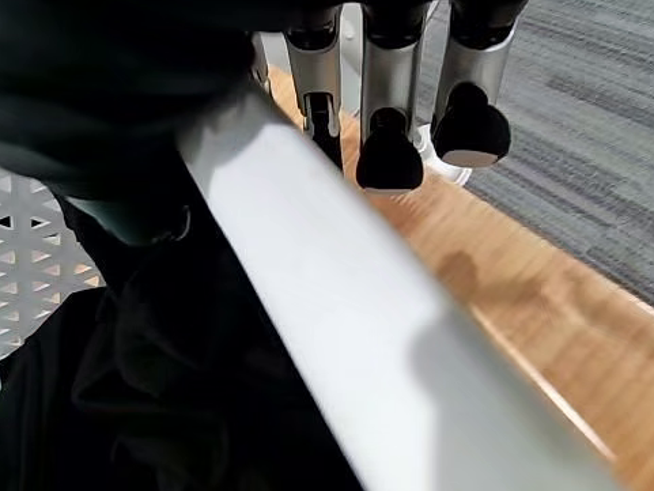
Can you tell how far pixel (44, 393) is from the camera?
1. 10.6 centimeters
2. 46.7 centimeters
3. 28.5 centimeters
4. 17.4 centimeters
4.
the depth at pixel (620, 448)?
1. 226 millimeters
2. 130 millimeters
2.
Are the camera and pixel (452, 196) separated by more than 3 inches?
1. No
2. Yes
2.
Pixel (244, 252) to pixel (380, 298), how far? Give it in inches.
0.8 inches
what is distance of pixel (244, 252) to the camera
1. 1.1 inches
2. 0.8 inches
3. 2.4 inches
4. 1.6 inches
3.
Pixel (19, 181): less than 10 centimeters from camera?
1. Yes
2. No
2.
